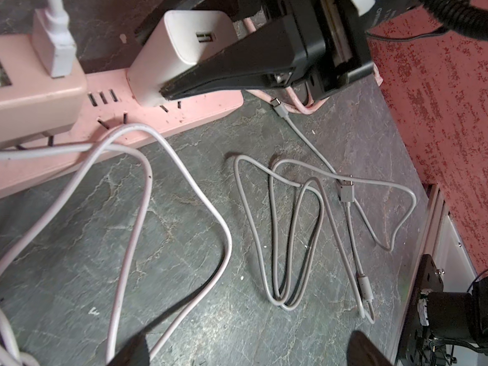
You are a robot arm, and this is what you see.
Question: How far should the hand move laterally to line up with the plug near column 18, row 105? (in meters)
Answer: left: 0.085 m

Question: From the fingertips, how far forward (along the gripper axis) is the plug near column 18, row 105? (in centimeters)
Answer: around 4.4 cm

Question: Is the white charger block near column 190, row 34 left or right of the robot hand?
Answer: left

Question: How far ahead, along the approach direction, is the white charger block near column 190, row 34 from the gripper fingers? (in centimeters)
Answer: around 10.1 cm

